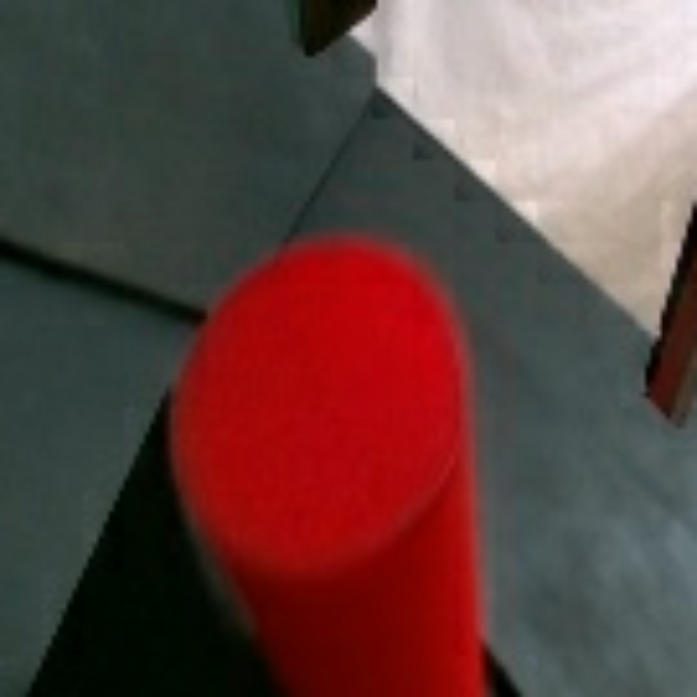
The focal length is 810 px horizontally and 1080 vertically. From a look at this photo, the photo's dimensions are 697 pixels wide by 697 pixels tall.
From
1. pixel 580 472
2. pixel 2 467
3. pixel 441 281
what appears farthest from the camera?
pixel 441 281

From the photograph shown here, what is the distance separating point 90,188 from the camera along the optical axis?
437mm

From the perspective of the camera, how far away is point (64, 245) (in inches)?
16.61

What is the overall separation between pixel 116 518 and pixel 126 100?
288 mm

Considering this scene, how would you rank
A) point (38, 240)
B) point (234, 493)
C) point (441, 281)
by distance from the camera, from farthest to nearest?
1. point (441, 281)
2. point (38, 240)
3. point (234, 493)

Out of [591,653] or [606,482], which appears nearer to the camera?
[591,653]

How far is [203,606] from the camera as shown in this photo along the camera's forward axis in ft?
0.62

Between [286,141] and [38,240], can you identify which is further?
[286,141]

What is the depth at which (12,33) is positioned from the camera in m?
0.41

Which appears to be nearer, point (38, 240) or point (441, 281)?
point (38, 240)

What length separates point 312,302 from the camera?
0.476ft

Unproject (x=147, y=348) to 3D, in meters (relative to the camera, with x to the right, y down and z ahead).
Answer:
(-0.102, 0.000, 0.430)

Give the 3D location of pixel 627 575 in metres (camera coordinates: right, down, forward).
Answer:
(0.143, 0.088, 0.403)

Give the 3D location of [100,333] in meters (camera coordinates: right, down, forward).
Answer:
(-0.120, -0.006, 0.411)

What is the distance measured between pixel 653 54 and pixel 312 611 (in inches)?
23.62

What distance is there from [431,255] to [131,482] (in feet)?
1.17

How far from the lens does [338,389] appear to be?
13.6 centimetres

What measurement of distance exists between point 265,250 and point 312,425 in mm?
411

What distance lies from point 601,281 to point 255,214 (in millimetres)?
265

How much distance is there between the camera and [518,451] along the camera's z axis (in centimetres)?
44.9

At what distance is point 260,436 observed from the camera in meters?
0.13

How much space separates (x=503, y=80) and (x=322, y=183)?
227 mm

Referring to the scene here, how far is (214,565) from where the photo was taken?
0.19 m
